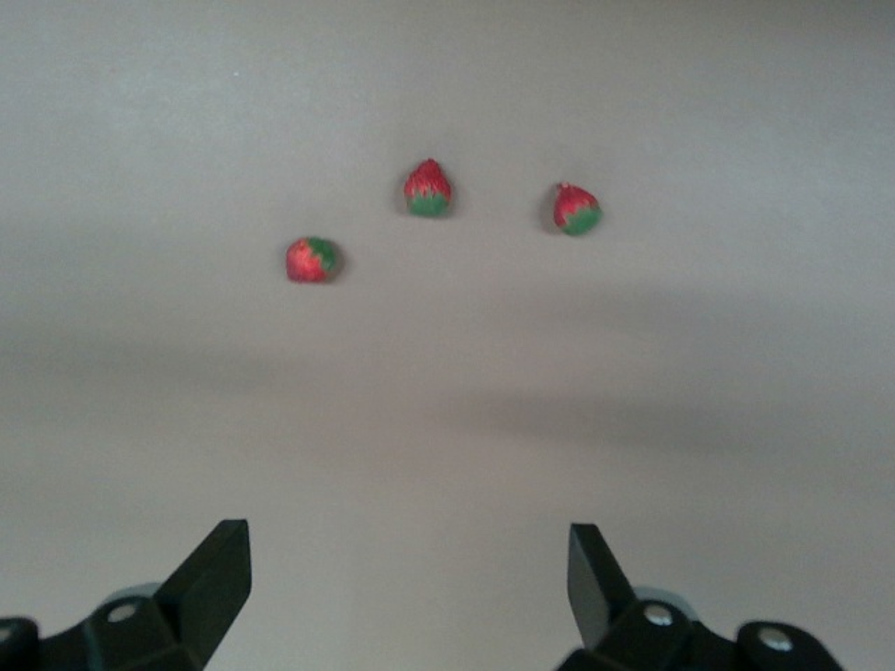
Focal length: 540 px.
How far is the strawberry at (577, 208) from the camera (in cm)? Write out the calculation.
True size ≈ 3.1 cm
Endpoints: (574, 235), (581, 188)
Size in the image = sqrt((581 - 574)^2 + (235 - 188)^2) = 48 px
Depth = focal length * true size / size in the image = 540 * 3.1 / 48 = 34.9 cm
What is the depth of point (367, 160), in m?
0.373
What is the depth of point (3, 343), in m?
0.410
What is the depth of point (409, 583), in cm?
45.9
